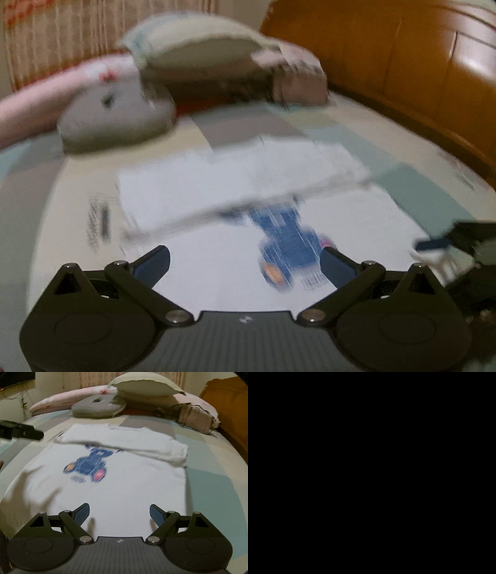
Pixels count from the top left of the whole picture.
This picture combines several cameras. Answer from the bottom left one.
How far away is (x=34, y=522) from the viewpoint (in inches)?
2.55

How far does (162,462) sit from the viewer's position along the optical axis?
0.888 ft

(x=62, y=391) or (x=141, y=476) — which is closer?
(x=141, y=476)

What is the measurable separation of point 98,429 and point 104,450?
16.3 centimetres

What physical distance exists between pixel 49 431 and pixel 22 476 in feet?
1.051

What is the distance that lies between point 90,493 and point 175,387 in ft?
2.318

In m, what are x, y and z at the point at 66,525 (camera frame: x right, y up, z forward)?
(-0.037, -0.033, 0.069)

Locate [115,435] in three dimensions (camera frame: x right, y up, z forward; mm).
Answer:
(-15, 147, 374)

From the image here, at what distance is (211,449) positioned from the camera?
369mm

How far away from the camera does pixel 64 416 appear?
25.85 inches

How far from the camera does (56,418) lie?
65.1 centimetres

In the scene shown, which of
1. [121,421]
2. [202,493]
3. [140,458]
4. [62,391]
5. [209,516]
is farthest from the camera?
[62,391]

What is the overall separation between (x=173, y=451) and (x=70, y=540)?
1.021 feet

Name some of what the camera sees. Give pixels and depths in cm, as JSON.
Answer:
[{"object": "grey round cushion", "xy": [97, 407], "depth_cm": 53.2}, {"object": "beige pillow", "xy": [145, 385], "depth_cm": 47.8}, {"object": "pink blanket", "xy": [65, 401], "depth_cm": 78.6}, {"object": "patchwork sheet", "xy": [208, 480], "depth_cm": 23.2}, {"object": "white T-shirt", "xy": [124, 483], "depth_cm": 22.3}, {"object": "tan bag", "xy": [195, 417], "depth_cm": 49.7}]

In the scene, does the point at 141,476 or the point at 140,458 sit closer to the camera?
the point at 141,476

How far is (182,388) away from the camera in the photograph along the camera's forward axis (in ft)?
5.058

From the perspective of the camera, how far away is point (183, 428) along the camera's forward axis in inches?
20.05

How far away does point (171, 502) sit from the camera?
0.622ft
